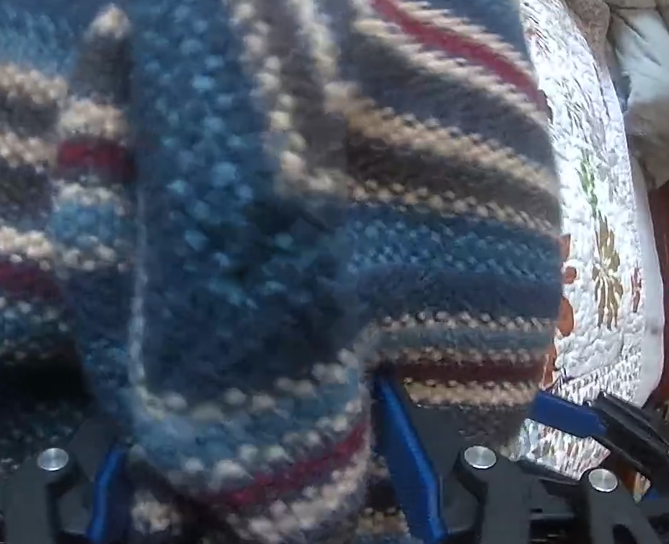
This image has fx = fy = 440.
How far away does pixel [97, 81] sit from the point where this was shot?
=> 3.5 inches
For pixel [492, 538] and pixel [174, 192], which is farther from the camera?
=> pixel [174, 192]
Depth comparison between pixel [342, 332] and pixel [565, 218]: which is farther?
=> pixel [565, 218]
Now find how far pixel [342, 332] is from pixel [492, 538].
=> 1.9 inches
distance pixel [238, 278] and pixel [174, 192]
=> 0.8 inches
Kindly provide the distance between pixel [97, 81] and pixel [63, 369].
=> 2.9 inches
